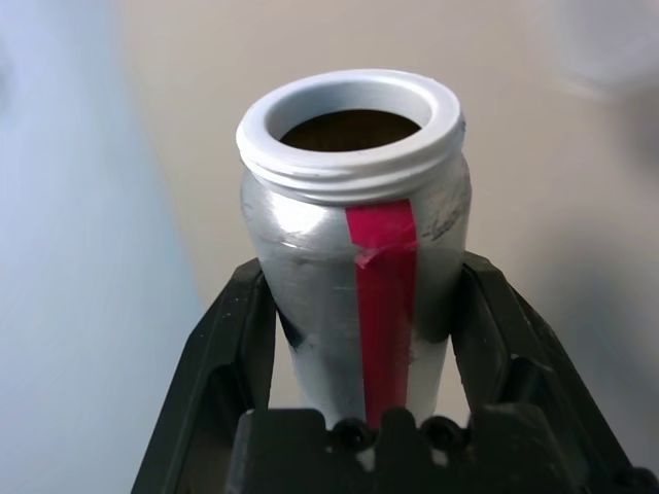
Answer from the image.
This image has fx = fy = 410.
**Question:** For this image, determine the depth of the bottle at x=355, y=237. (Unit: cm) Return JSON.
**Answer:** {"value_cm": 8}

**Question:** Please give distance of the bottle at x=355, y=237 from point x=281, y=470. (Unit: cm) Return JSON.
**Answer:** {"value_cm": 4}

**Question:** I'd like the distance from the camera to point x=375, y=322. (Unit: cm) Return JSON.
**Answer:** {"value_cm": 9}

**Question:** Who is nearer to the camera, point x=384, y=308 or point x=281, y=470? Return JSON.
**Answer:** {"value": "point x=281, y=470"}

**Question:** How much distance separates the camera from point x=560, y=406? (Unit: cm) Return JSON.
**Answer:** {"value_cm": 7}

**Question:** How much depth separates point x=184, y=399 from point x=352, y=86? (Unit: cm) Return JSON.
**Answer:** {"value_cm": 2}

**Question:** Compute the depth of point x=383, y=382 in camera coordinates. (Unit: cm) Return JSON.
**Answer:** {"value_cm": 10}

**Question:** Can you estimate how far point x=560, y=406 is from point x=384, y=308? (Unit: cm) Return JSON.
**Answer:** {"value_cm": 4}

